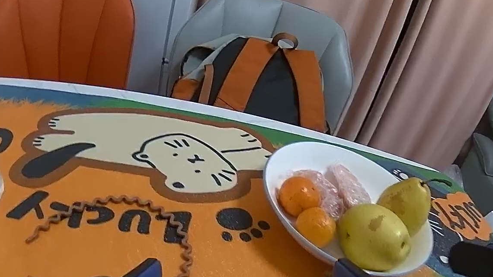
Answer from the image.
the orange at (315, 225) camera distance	28.7 cm
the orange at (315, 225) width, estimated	3.8 cm
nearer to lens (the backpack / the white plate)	the white plate
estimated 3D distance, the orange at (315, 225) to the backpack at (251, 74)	51.3 cm
